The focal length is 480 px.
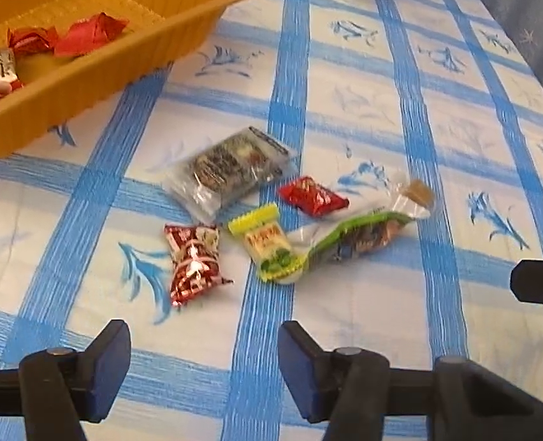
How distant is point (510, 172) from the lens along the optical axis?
0.40 meters

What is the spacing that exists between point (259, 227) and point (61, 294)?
0.394 ft

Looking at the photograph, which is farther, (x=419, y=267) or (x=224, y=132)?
(x=224, y=132)

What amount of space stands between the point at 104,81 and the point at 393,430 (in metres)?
0.29

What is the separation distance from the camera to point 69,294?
0.24 meters

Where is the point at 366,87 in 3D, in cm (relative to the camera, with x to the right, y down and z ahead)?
(8.9, -12.1, 42.2)

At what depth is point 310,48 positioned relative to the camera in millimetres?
441

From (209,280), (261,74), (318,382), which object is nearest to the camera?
(318,382)

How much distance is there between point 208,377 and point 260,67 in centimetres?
27.7

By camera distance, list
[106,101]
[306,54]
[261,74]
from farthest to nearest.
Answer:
[306,54] → [261,74] → [106,101]

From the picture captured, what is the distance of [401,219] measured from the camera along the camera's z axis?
297 millimetres

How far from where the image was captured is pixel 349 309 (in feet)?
0.91

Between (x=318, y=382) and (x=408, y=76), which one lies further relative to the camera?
(x=408, y=76)

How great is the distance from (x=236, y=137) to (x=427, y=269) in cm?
15.7

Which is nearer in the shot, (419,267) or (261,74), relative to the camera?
(419,267)

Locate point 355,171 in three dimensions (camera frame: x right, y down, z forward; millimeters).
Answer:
(63, -36, 351)

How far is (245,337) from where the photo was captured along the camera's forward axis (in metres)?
0.25

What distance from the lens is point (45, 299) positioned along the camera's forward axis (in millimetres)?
235

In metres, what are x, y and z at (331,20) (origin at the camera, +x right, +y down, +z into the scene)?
(0.070, -0.218, 0.487)

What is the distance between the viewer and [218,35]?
42.2cm

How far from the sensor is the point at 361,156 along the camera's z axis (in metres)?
0.36

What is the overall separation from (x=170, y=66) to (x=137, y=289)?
21.1cm

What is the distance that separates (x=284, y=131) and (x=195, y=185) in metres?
0.11
